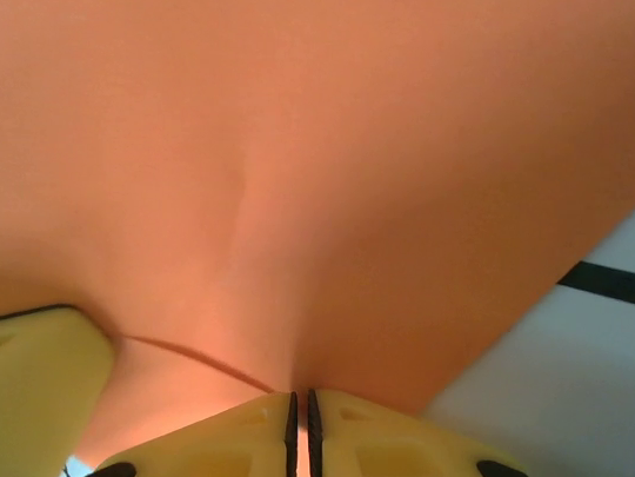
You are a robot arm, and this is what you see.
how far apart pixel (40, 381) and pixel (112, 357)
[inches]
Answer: 0.7 in
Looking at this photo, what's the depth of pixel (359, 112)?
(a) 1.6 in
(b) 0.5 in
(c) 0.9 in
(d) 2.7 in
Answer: (d) 2.7 in
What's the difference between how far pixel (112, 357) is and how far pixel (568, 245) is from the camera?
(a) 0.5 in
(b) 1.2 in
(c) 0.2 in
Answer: (b) 1.2 in
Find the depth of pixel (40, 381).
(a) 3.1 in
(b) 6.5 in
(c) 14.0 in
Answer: (a) 3.1 in
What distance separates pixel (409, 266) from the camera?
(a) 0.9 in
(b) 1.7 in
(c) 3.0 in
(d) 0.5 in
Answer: (c) 3.0 in
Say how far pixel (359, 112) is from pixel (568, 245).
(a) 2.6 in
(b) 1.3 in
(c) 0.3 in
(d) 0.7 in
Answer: (b) 1.3 in
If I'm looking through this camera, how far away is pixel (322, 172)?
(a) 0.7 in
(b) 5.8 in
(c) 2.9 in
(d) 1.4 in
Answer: (c) 2.9 in
